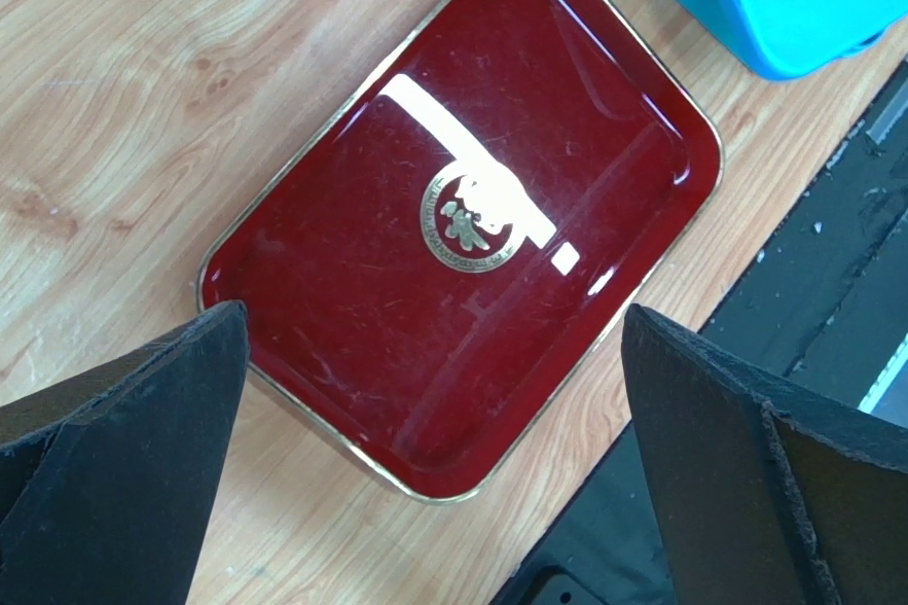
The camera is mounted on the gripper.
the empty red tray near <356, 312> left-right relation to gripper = left
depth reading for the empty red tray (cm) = 31
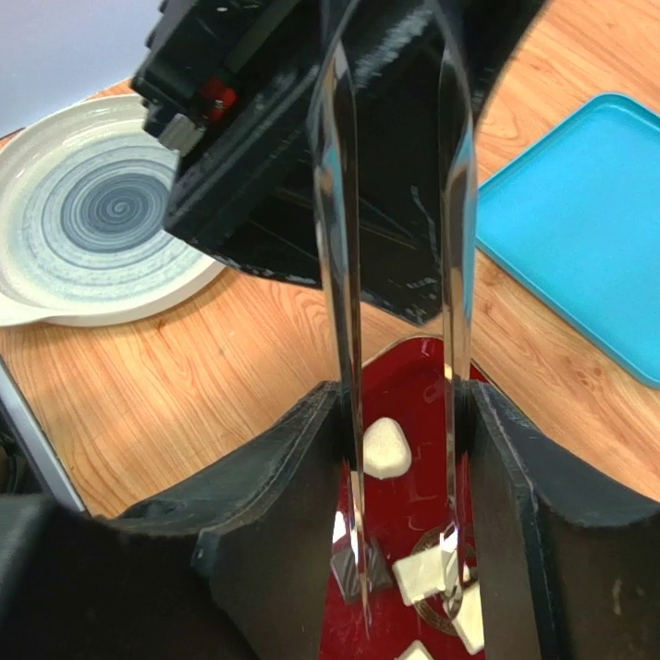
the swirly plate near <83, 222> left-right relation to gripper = left
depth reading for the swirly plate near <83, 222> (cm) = 40
